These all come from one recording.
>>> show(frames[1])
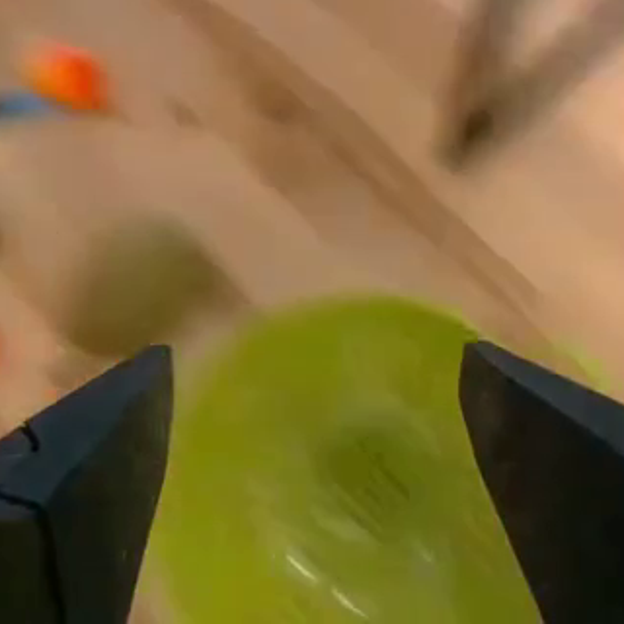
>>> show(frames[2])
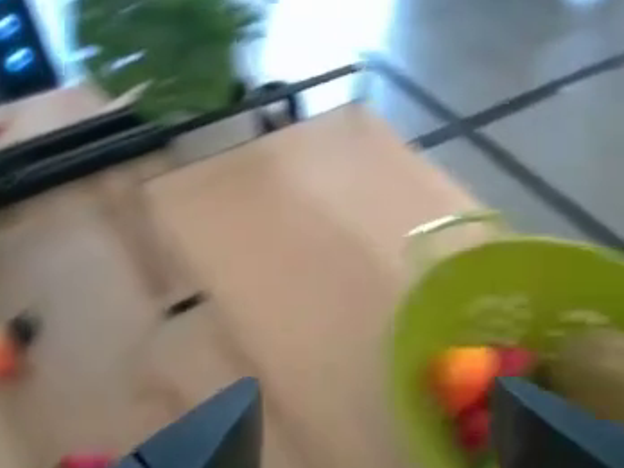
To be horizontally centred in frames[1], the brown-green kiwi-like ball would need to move right.
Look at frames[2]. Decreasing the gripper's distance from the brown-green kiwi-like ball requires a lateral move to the right.
